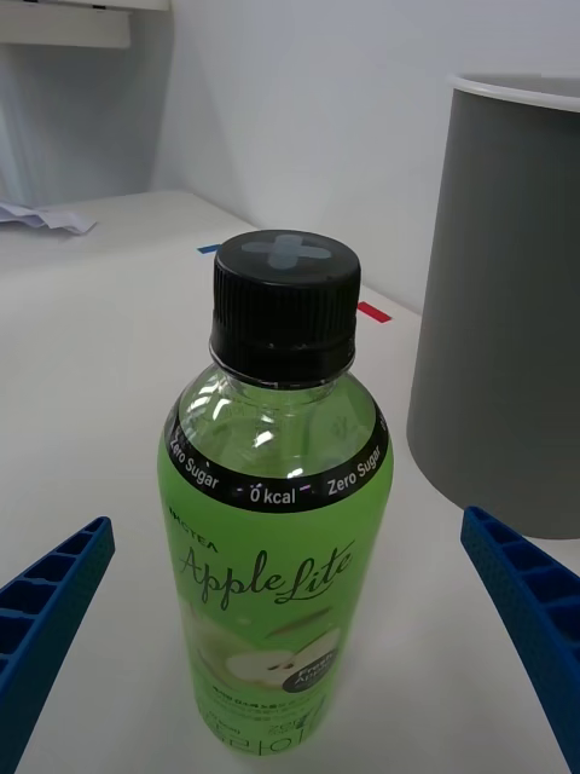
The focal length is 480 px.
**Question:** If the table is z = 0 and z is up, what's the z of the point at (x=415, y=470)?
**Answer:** 0mm

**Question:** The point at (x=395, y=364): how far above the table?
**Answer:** 0mm

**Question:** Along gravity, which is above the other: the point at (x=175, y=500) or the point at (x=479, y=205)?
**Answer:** the point at (x=479, y=205)

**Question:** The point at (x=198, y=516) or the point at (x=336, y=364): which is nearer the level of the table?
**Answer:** the point at (x=198, y=516)

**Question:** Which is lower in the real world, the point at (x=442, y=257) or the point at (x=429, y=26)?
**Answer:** the point at (x=442, y=257)

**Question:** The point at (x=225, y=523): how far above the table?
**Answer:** 157mm

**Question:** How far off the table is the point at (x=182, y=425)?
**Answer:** 168mm

